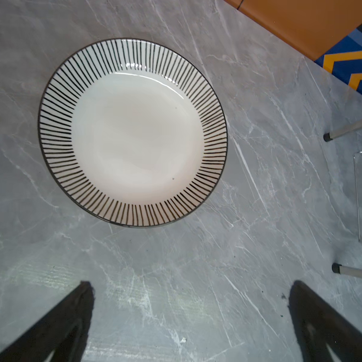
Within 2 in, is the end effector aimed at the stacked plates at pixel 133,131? No.
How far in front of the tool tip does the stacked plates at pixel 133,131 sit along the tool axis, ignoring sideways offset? I'd say 20.4 cm.
